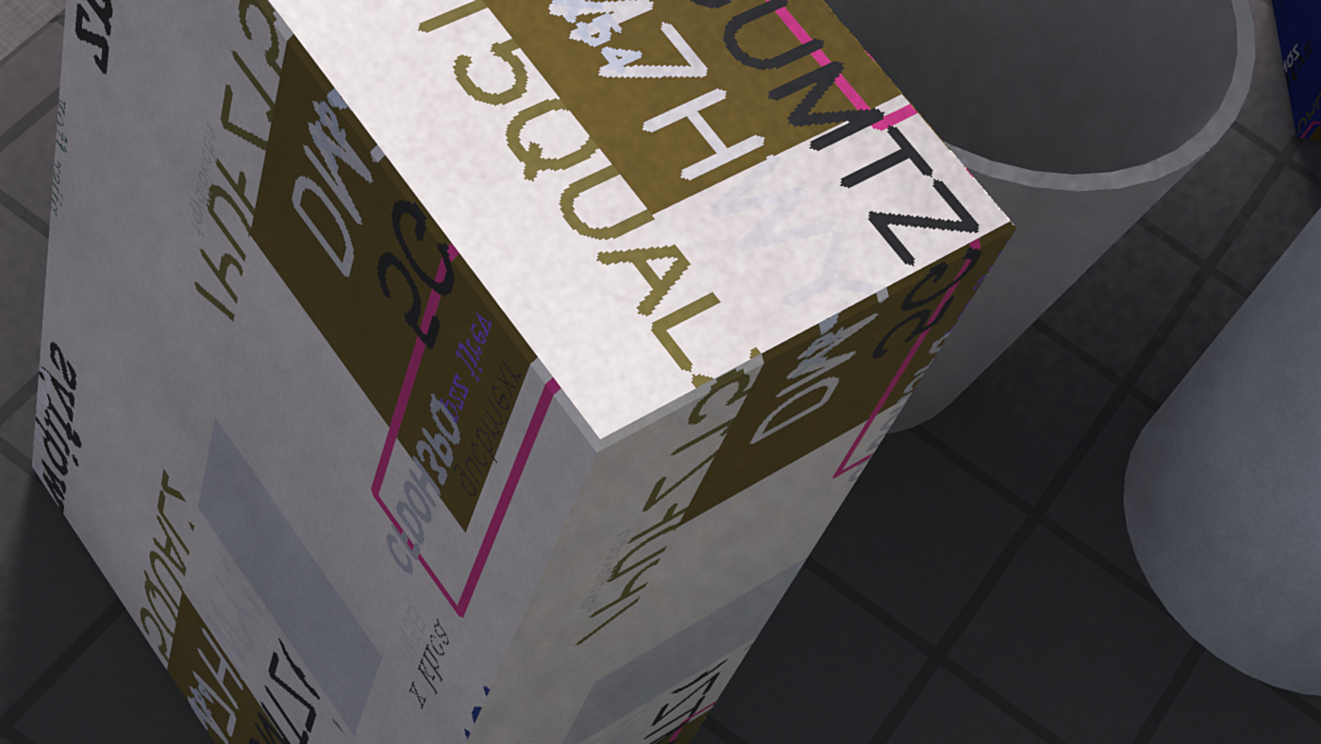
Q1. Compare the depth of point (78, 0) and point (861, 520). Which is farther?
A1. point (861, 520)

Q2. How much further away from here is point (50, 399) than point (610, 456)? Roughly is fine.
A2. approx. 13 centimetres

Q3. How far does the camera sit from point (57, 4)? Roughly is fine.
A3. approx. 139 centimetres

Q4. depth from camera for point (253, 592)
Roughly is fine.
A4. approx. 35 centimetres

